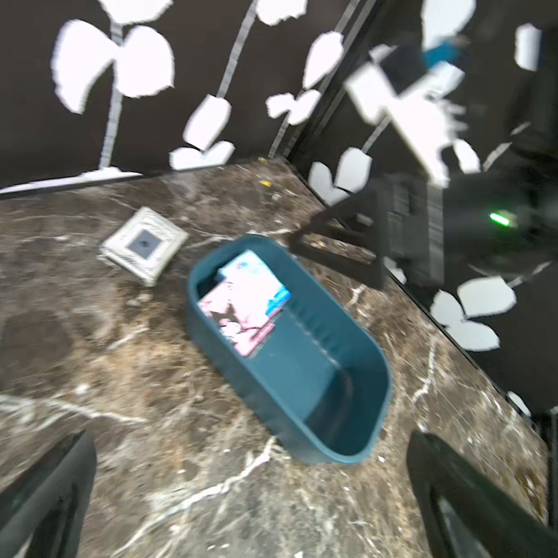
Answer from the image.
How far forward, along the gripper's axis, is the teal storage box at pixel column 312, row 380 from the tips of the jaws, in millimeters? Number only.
232
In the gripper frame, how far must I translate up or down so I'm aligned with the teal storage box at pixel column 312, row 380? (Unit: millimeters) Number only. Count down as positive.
206
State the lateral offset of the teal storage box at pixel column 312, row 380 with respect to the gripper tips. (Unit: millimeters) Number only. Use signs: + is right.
70
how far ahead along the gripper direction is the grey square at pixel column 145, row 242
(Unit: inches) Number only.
11.4
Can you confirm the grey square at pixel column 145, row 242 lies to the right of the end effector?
No
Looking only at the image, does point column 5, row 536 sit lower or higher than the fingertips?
Lower
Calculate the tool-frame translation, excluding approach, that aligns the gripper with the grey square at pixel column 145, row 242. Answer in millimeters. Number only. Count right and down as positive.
(-135, 55)
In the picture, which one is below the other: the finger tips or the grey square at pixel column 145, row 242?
The finger tips
